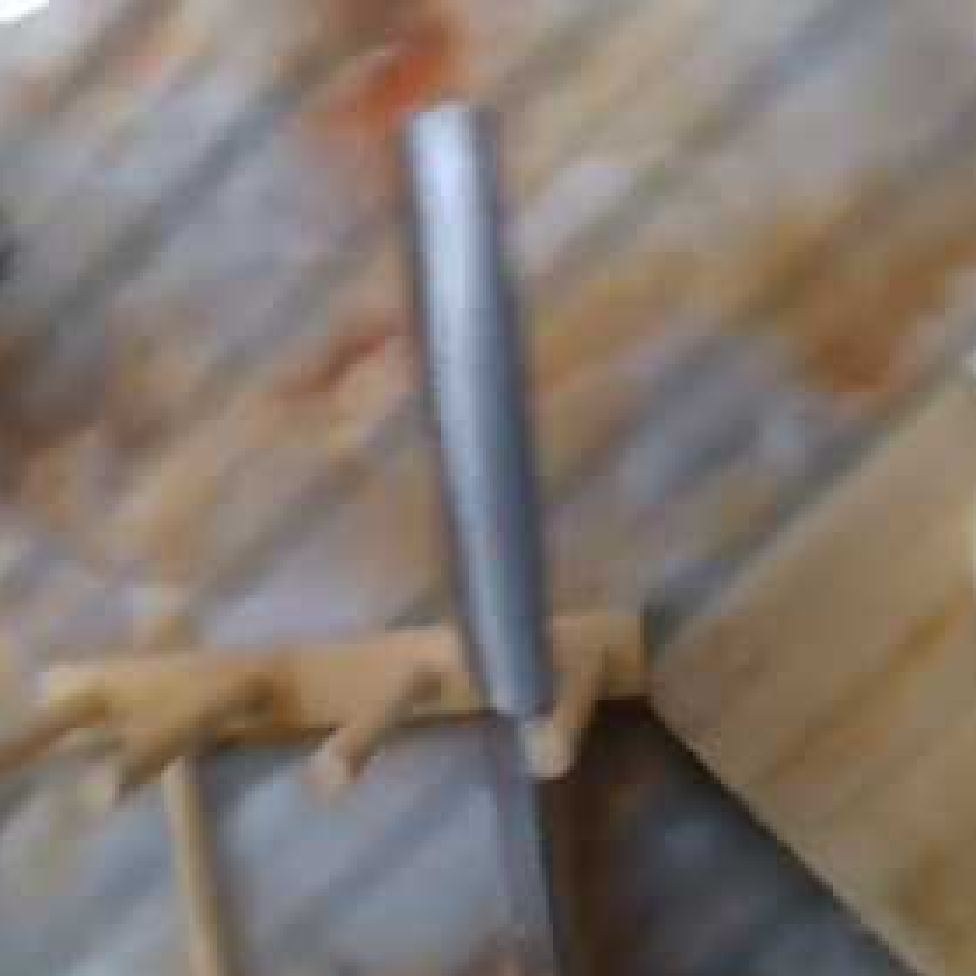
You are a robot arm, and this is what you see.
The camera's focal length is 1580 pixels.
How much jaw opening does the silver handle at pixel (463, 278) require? About 18 millimeters
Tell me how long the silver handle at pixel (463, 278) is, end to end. About 118 millimeters
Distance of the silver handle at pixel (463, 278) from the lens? About 295 millimeters
